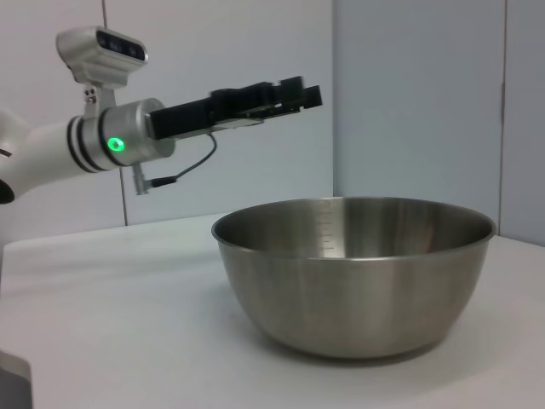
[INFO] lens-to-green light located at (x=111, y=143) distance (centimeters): 48.2
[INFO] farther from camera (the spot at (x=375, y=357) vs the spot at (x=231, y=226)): spot at (x=231, y=226)
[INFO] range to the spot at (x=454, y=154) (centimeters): 74.5
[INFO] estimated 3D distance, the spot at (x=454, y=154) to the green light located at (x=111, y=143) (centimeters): 48.6
